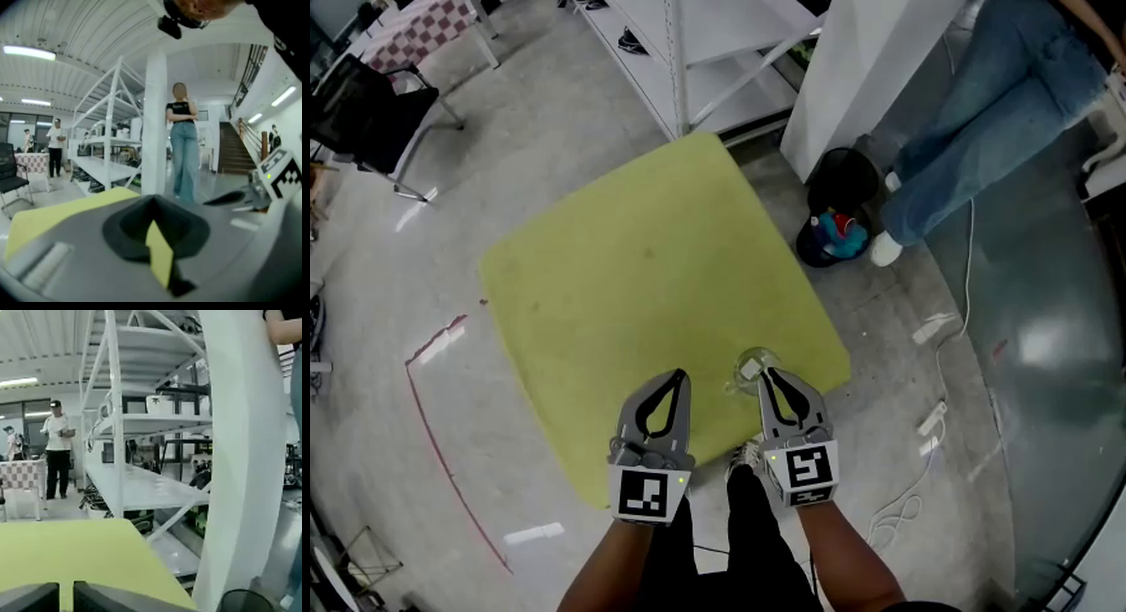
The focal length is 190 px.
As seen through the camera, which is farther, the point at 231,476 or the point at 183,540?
the point at 183,540

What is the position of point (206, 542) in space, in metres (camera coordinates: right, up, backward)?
(0.287, -0.379, -0.959)

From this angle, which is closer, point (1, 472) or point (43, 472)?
point (1, 472)

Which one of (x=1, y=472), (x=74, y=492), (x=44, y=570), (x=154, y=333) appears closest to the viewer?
(x=44, y=570)

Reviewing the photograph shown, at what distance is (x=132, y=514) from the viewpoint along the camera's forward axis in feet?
5.277

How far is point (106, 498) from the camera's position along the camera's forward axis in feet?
3.668

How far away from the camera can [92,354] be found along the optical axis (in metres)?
1.853

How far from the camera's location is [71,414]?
187.67 inches

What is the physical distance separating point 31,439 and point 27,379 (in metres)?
1.481

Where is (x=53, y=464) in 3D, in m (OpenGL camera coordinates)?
(-1.587, -0.040, -3.004)

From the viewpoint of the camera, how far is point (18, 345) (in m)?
2.780

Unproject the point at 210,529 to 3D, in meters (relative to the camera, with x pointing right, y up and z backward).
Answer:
(0.291, -0.308, -0.944)

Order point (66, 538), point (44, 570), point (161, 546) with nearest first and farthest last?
point (44, 570) < point (66, 538) < point (161, 546)

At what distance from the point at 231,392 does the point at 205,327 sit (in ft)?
1.132

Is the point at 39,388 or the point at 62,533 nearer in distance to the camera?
the point at 62,533

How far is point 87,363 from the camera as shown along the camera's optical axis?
203.8cm

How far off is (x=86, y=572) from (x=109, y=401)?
0.992 m

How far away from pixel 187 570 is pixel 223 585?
375 mm

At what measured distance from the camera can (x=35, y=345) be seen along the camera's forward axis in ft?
9.697

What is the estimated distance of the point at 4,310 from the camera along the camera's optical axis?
164.1 cm

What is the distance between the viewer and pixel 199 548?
1264 mm

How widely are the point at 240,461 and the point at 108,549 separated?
24.07 inches

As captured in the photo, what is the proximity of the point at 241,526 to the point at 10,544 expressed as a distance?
82.2 cm
